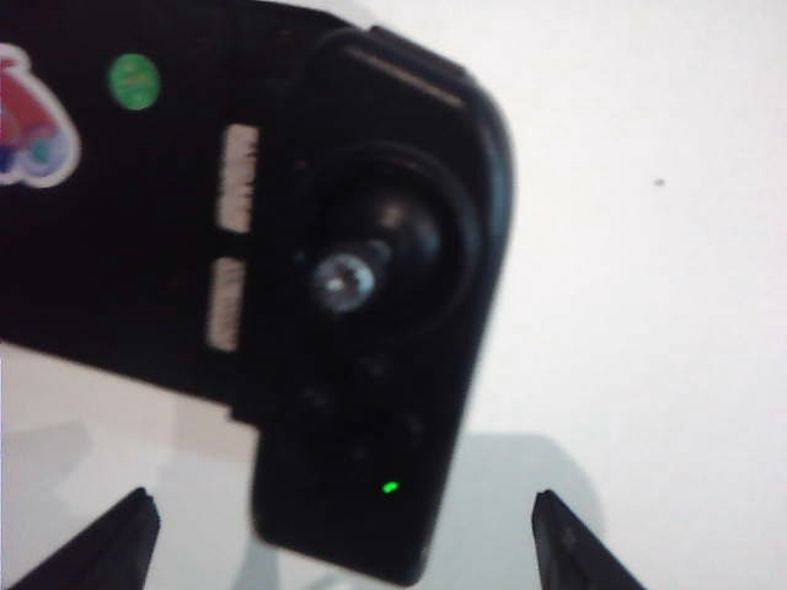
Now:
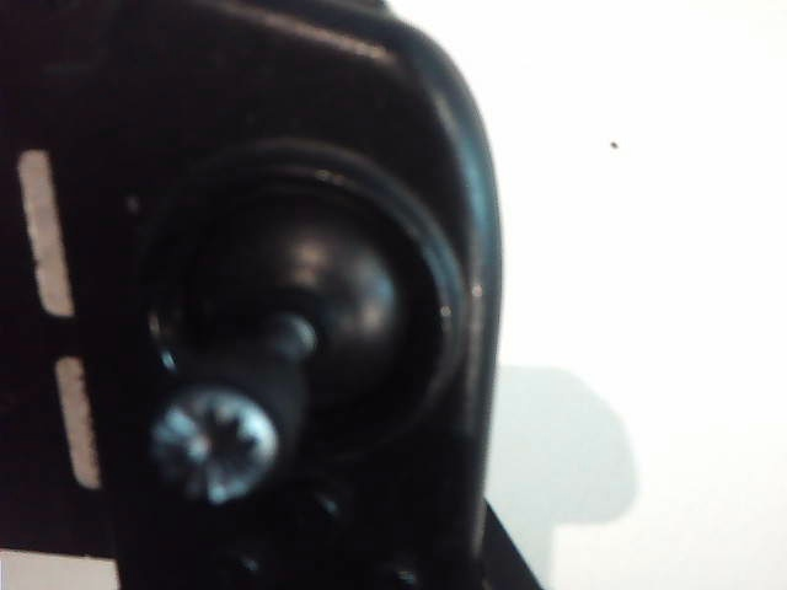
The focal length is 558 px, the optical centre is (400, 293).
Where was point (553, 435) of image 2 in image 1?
[563, 390]
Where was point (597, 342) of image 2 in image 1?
[606, 320]
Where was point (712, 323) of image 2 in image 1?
[695, 319]
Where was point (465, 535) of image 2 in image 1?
moved
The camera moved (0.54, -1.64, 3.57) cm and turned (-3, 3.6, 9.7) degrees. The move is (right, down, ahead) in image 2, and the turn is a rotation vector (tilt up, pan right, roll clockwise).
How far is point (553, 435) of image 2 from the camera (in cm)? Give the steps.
In image 1: (563, 390)
Lens distortion: small
Without the rotation = (563, 390) rotated by (3, -3.6, -9.7) degrees = (536, 334)
Shift in y = 334 - 435 = -101 px
Pixels from centre = 334 - 293 = 41 px
Depth = (focal length * move down - pixels from centre * move ahead) / shift = (558 * (-1.64) - 41 * 3.57) / (-101) = (-915.12 - 146.37) / (-101) = -1061.49 / (-101) = 10.5 cm
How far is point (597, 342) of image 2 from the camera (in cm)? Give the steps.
In image 1: (606, 320)
Lens distortion: small
Without the rotation = (606, 320) rotated by (3, -3.6, -9.7) degrees = (566, 259)
Shift in y = 259 - 342 = -83 px
Pixels from centre = 259 - 293 = -34 px
Depth = (focal length * move down - pixels from centre * move ahead) / shift = (558 * (-1.64) - (-34) * 3.57) / (-83) = (-915.12 - (-121.38)) / (-83) = -793.74 / (-83) = 9.6 cm
